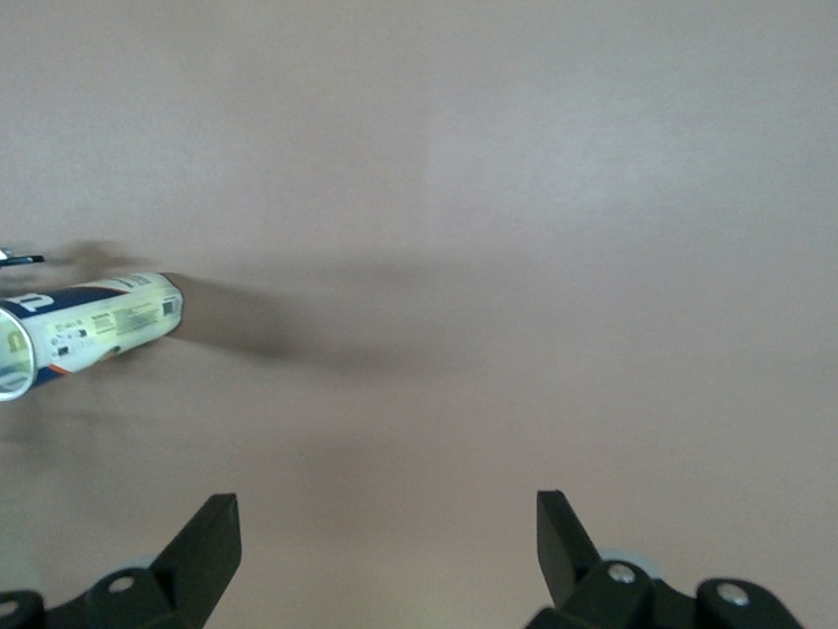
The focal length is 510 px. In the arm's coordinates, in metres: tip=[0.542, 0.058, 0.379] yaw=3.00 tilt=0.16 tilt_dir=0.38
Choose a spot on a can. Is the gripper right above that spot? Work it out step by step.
Can: pixel (56, 333)
Going straight down, the gripper lands at: (459, 302)
Error right in the picture ≈ -0.324 m
Error up in the picture ≈ -0.003 m
Picture right, in the arm's axes = (cos(yaw), sin(yaw)) = (cos(3.00), sin(3.00)) = (-0.990, 0.141)
Picture up, in the arm's axes = (-sin(yaw), cos(yaw)) = (-0.141, -0.990)
Move = error right × picture right + error up × picture up = -0.324 × (-0.990, 0.141) + (-0.003) × (-0.141, -0.990) = (0.321, -0.043) m
Target = tip + move = (0.542, 0.058) + (0.321, -0.043) = (0.863, 0.015) m
Length of the move = √(0.321² + (-0.043)²) = 0.324 m
Lined up (within 0.02 m)? 0.324 ≥ 0.02, so no
